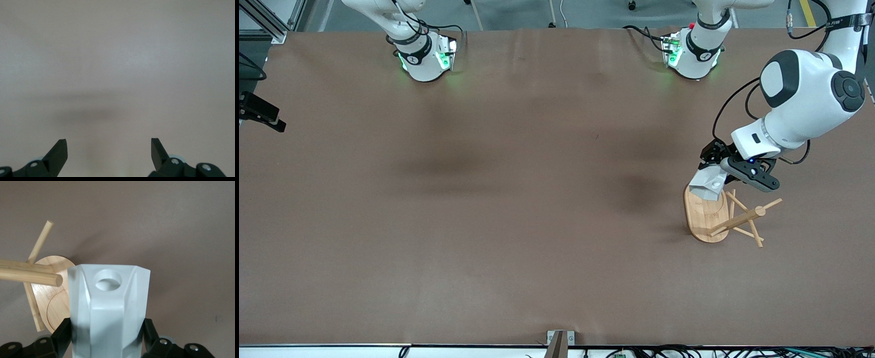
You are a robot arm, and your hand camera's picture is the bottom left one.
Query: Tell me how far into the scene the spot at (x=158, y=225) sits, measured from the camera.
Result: 43 centimeters
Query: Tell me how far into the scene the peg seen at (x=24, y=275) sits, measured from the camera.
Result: 11 centimeters
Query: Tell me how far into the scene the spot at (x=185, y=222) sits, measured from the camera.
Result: 44 centimeters
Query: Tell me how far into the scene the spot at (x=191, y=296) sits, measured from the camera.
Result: 44 centimeters
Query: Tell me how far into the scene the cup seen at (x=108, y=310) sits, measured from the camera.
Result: 10 centimeters
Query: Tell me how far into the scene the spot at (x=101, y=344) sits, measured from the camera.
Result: 11 centimeters
